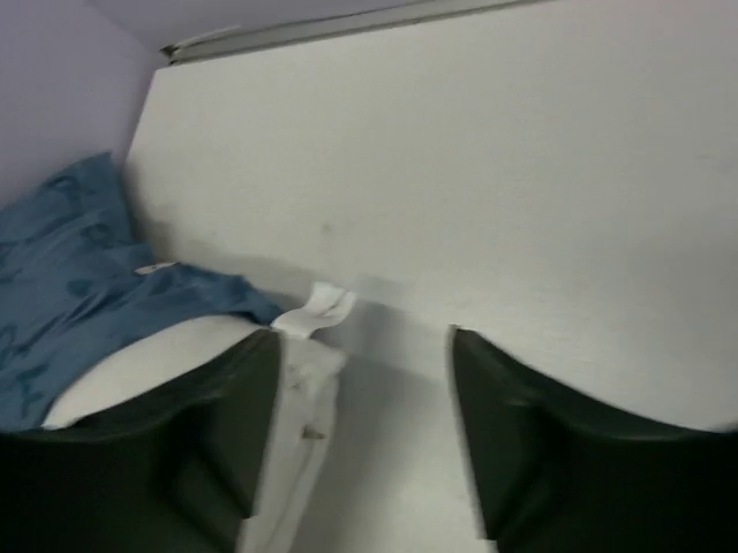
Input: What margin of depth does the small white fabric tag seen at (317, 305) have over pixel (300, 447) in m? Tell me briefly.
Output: Around 0.075 m, I think.
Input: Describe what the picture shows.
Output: Two dark gripper fingers reach over a plain pale surface, with crumpled blue and white cloth on the left.
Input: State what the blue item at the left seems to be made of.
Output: It seems to be made of soft, wrinkled fabric.
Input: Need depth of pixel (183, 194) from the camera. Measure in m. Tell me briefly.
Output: It's 0.641 m away.
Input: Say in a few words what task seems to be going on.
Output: Picking up or handling cloth
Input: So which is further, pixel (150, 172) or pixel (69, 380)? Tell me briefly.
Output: My answer is pixel (150, 172).
